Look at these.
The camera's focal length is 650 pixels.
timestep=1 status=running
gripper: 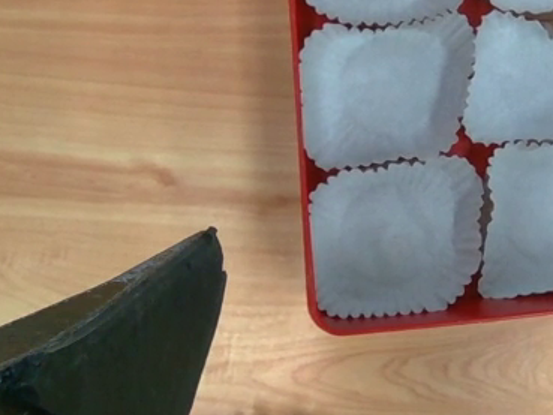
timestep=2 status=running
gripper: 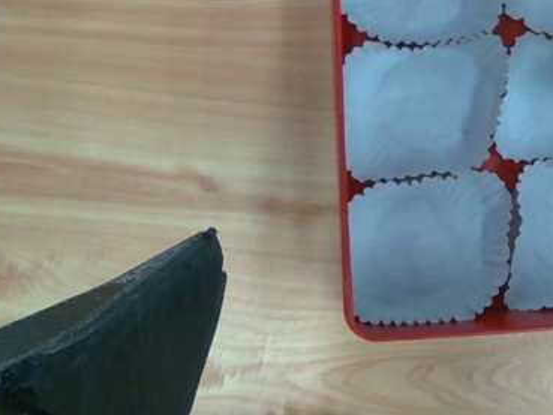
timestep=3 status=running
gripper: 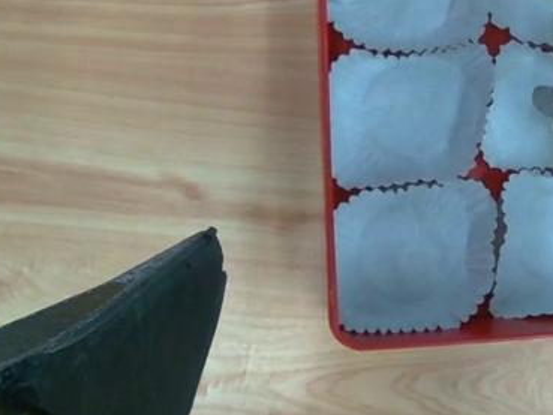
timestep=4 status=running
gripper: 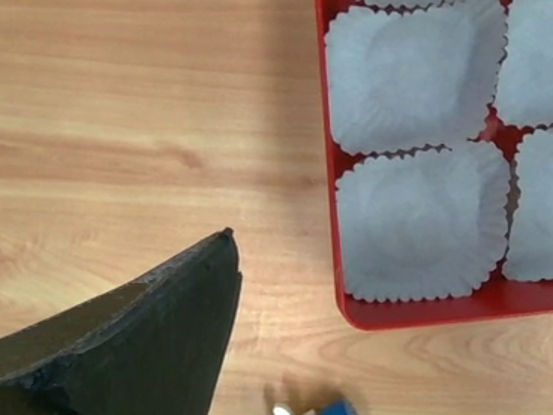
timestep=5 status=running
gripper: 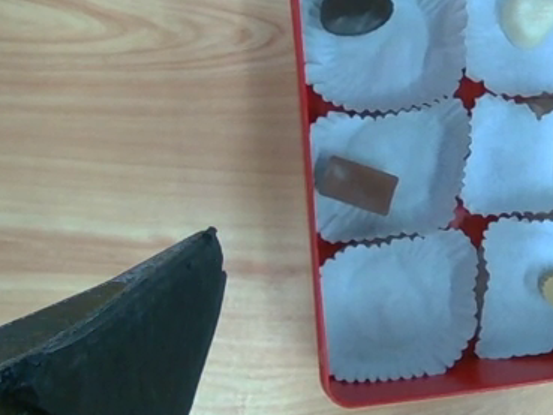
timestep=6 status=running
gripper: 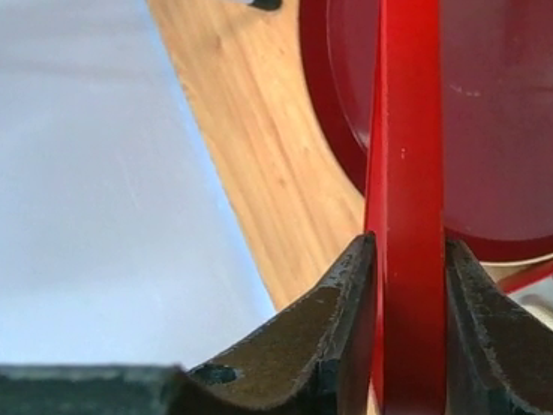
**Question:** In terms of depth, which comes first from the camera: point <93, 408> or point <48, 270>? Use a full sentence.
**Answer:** Between point <93, 408> and point <48, 270>, the one more in the foreground is point <93, 408>.

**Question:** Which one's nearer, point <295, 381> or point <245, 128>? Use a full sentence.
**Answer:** In the comparison between point <295, 381> and point <245, 128>, the closer to the camera is point <295, 381>.

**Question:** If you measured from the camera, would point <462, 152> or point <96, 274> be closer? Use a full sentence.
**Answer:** Of point <462, 152> and point <96, 274>, the shallower in depth is point <462, 152>.

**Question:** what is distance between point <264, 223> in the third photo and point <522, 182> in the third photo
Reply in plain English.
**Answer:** Straight-line distance, point <264, 223> in the third photo to point <522, 182> in the third photo: 12.8 cm.

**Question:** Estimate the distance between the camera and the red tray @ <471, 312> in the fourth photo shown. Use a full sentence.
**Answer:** The depth of the red tray @ <471, 312> in the fourth photo shown is 27.1 cm.

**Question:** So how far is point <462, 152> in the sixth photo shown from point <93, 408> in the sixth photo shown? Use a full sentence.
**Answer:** In the real scene, point <462, 152> in the sixth photo shown and point <93, 408> in the sixth photo shown are separated by 44.1 cm, point to point.

